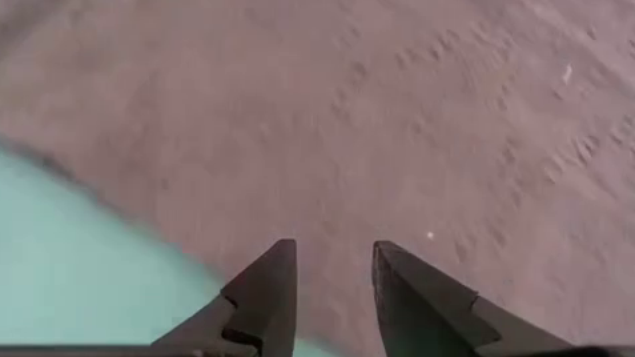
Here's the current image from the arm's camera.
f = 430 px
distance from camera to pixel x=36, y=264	0.127 m
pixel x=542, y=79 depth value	0.203 m
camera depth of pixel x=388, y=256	0.093 m
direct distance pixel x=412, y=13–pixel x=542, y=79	0.067 m
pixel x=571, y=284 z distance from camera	0.179 m
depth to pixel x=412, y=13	0.193 m
